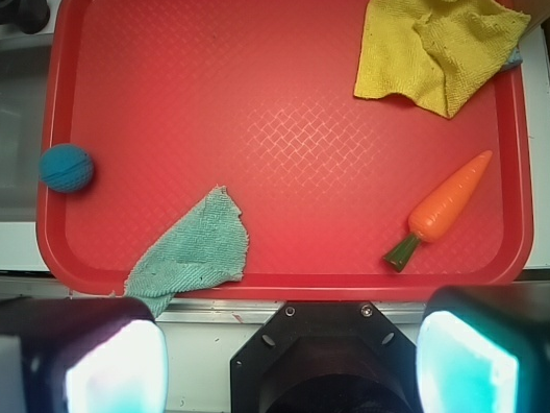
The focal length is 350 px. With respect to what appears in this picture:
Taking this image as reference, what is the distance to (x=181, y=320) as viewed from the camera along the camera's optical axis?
0.331 m

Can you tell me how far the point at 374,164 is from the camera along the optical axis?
0.329m

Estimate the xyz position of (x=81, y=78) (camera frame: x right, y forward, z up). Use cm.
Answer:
(-20.3, 34.8, 13.3)

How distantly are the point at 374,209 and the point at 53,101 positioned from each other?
0.335 m

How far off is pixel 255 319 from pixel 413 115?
0.250 m

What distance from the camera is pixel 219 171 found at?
1.099ft

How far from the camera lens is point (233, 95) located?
0.340 metres

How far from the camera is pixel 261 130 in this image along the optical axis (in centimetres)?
33.6

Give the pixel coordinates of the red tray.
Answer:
(276, 127)

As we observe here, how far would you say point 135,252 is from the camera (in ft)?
1.090

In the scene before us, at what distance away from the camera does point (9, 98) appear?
1.189 feet

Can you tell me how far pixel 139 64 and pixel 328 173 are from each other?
0.738 ft

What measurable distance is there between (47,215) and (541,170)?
1.605ft

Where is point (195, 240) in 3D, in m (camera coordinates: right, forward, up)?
(-0.073, 0.318, -0.031)

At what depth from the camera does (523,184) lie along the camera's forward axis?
1.008 feet
